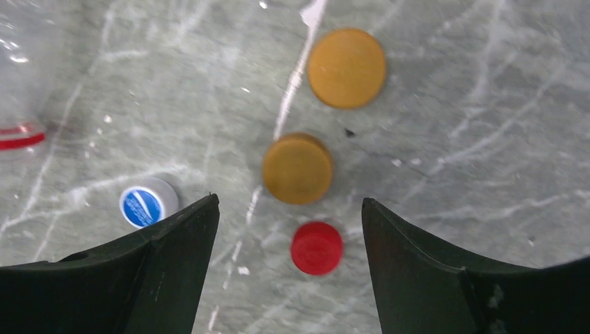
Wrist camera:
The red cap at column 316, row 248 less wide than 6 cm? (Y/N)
Y

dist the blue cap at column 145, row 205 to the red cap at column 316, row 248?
10.6 cm

